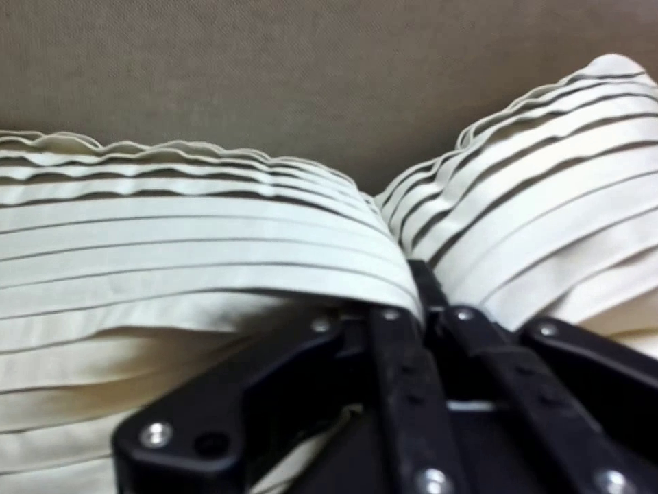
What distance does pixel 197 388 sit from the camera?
0.318 feet

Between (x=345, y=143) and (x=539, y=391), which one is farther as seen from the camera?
(x=345, y=143)

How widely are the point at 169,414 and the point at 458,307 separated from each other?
0.258ft

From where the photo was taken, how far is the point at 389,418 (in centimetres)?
8.4

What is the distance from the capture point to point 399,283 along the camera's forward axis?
14.8 cm

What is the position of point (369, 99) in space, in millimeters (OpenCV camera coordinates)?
(24, -87, 298)

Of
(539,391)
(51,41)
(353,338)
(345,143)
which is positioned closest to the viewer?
(539,391)

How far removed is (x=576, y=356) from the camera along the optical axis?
11.4 centimetres

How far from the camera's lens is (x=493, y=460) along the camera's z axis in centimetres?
8.5

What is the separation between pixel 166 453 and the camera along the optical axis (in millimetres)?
80

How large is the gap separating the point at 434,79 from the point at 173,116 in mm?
153

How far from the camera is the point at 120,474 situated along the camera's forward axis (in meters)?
0.077

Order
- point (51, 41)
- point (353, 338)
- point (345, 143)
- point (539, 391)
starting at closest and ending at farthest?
point (539, 391) → point (353, 338) → point (51, 41) → point (345, 143)

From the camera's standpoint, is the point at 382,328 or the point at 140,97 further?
the point at 140,97

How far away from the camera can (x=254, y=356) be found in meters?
0.108

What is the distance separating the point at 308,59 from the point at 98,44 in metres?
0.106

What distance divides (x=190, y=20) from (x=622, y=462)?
0.800 ft

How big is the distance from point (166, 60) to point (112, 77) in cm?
2.9

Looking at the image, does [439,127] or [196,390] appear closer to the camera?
[196,390]

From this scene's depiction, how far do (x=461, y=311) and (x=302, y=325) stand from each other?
1.64 inches

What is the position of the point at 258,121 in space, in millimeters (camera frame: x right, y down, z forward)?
(-41, -73, 289)

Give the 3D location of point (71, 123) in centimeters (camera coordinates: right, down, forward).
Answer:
(-13.9, -6.7, 26.4)

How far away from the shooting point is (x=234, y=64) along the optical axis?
261 millimetres
